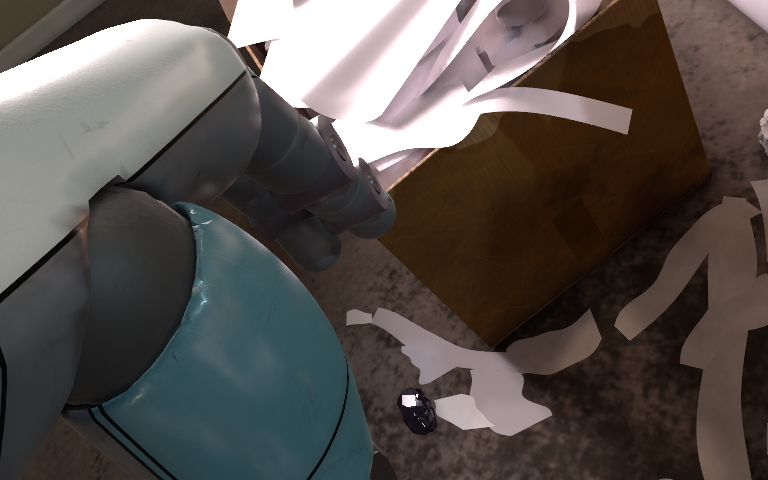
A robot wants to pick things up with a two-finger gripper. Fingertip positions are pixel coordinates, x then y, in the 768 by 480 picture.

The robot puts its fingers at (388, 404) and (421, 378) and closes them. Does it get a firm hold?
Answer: No

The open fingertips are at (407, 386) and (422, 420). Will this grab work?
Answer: No

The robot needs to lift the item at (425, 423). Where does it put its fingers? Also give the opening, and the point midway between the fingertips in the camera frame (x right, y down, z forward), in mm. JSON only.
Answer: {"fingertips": [[402, 423], [436, 401]], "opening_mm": 78, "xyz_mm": [67, 325, 1377]}

